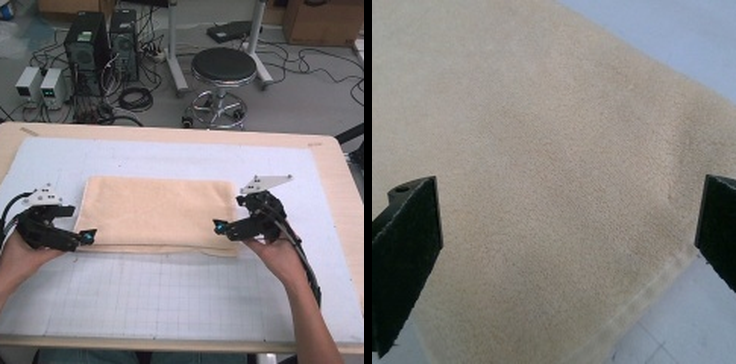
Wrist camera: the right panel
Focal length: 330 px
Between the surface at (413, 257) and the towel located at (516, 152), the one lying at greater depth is the towel located at (516, 152).
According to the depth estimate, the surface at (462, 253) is 14.5 cm from the camera.
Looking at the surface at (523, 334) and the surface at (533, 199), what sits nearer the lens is the surface at (523, 334).
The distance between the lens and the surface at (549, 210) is 16.1 cm.
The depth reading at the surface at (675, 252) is 15.0 cm.
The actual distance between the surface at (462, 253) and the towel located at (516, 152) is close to 6.2 cm.
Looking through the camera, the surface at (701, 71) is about 23.0 cm away.
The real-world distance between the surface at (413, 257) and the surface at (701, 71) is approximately 22.2 cm.
